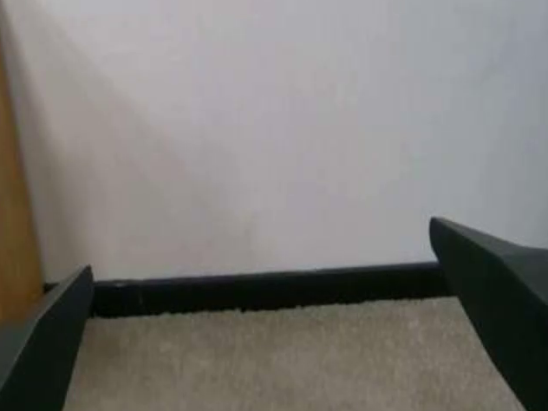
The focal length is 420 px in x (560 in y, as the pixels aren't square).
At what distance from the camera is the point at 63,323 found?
0.116 metres

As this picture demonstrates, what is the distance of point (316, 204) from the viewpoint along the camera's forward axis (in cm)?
65.3

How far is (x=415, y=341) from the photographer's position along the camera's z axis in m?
0.661

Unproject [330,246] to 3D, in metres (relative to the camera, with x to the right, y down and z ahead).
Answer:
(0.088, 0.048, 0.680)

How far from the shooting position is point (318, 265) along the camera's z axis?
0.690 meters

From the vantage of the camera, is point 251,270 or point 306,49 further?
point 251,270

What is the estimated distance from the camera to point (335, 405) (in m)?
0.574

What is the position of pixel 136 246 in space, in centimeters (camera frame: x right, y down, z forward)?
(-21.6, 4.8, 64.7)

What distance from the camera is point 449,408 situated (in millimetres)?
575

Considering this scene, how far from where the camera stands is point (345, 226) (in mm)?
670

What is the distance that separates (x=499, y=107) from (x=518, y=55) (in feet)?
0.189

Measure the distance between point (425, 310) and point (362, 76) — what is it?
0.309m

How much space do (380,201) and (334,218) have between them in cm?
7.2

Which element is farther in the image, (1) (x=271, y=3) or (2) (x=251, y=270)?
(2) (x=251, y=270)

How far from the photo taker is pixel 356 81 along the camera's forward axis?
0.598m

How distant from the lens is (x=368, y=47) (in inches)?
22.99

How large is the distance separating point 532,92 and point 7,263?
0.752 m

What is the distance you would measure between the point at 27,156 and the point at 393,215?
0.552 m

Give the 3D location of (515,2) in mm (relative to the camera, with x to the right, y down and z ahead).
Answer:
(319, -203, 583)

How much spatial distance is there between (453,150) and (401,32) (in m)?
0.158

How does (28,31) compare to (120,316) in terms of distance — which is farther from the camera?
(120,316)
